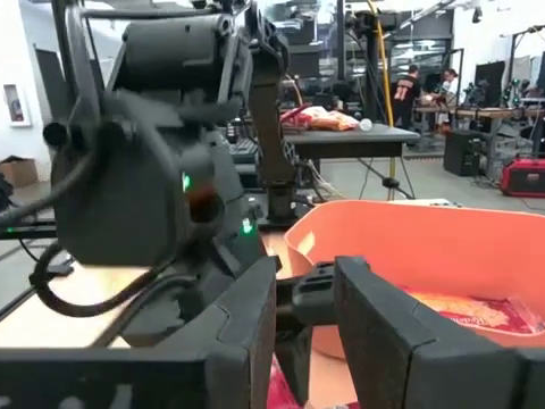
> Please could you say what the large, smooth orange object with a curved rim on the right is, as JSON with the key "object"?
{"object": "basket"}
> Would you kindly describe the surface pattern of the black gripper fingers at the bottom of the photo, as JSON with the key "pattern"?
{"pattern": "plain"}
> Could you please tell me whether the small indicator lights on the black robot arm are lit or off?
Lit, glowing green
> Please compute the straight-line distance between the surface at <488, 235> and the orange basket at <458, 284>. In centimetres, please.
7.1 cm.
